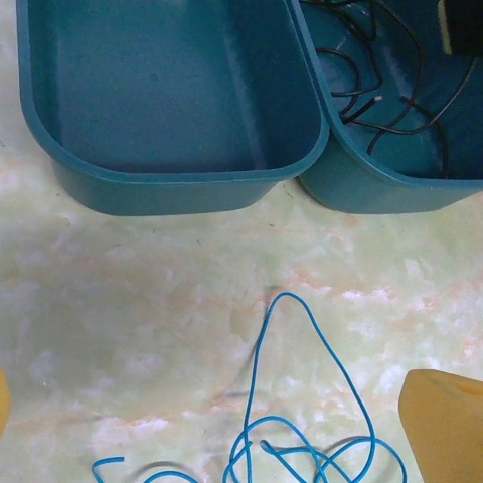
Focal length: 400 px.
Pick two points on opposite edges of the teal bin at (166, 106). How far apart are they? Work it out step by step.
Real size ≈ 15.9 cm
Edges: (22, 107), (320, 107)
Size in pixels = 320 − 22 = 298 px
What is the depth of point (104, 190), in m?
0.196
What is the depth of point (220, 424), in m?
0.211
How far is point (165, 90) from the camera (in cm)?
28.2
